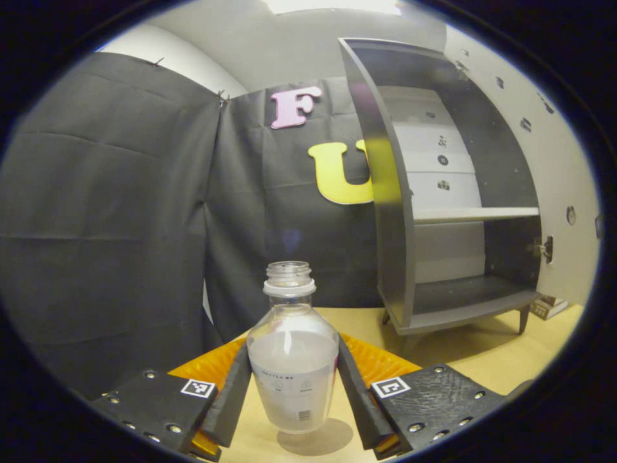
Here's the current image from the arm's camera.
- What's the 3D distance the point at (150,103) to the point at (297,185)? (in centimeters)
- 87.1 cm.
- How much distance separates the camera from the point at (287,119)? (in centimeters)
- 87.9 cm.
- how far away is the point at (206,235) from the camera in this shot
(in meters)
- 0.849 m.
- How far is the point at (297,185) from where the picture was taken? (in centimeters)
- 81.1 cm.
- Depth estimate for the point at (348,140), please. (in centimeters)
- 79.6 cm.
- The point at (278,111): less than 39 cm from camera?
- No.
